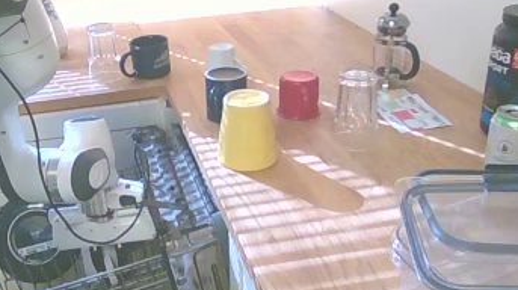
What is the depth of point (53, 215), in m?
1.11
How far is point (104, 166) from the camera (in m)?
1.01
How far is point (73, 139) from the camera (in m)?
1.01
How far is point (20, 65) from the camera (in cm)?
84.2
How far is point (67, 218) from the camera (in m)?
1.11
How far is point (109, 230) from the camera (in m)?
1.12
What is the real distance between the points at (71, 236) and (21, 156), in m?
0.22
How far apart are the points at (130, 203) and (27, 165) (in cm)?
20.8
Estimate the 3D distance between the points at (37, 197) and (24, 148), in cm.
8.6
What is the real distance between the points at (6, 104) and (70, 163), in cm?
14.6
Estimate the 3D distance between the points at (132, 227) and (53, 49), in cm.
41.9
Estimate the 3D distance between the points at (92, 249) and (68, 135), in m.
0.25
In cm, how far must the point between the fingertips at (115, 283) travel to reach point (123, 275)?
3.1
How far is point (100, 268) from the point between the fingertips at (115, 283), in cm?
5.0
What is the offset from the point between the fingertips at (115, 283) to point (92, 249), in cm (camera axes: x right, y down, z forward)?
-4.0, -7.4, -3.2
